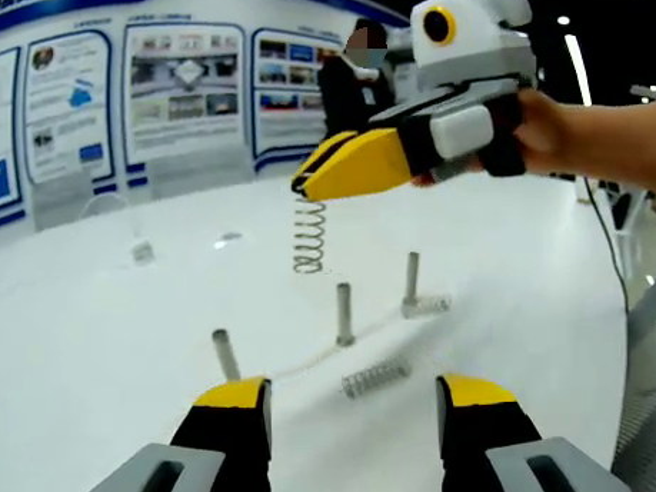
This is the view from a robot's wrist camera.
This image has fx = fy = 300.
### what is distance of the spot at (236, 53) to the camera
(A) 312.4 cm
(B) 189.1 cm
(B) 189.1 cm

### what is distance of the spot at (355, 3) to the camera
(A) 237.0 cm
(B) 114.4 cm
(A) 237.0 cm

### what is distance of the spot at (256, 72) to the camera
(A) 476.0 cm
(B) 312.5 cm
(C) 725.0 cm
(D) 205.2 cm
(D) 205.2 cm

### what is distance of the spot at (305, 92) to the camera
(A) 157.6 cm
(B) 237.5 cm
(B) 237.5 cm

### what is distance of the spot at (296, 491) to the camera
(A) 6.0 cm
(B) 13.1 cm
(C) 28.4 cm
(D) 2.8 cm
(B) 13.1 cm

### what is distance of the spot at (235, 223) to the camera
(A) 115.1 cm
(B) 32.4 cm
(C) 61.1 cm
(C) 61.1 cm

